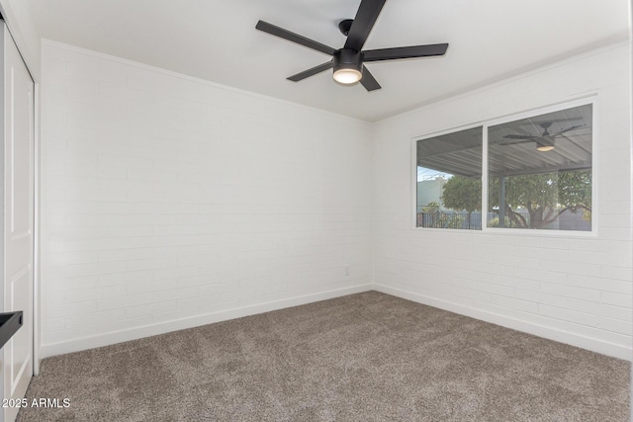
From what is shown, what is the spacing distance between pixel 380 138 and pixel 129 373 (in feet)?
13.8

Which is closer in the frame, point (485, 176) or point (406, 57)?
point (406, 57)

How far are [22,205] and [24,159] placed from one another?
12.0 inches

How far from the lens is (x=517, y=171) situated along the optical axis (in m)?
3.41

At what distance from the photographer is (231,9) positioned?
2.28 metres

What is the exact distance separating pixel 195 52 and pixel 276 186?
5.59ft

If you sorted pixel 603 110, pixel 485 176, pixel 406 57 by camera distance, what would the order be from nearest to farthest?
pixel 406 57 < pixel 603 110 < pixel 485 176

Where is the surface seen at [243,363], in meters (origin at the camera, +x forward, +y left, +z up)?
(2.54, 0.59, -1.23)

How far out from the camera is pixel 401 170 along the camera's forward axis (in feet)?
15.0

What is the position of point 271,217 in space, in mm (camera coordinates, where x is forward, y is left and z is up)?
(3963, 567, -87)

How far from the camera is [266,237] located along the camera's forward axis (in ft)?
12.8

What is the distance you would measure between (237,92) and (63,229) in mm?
2221

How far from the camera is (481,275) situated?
3.60 meters

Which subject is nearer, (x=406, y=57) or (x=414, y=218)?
(x=406, y=57)

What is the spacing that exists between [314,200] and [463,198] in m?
1.93

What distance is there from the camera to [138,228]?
3.06 meters

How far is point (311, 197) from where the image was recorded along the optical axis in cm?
433

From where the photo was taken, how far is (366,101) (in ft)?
13.3

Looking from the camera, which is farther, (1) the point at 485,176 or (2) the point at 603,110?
(1) the point at 485,176

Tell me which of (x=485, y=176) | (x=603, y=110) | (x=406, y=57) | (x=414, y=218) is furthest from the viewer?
(x=414, y=218)

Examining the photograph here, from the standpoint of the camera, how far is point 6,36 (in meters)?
1.68

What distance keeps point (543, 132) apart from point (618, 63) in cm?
75

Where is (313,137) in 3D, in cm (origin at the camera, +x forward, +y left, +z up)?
(435, 5, 101)
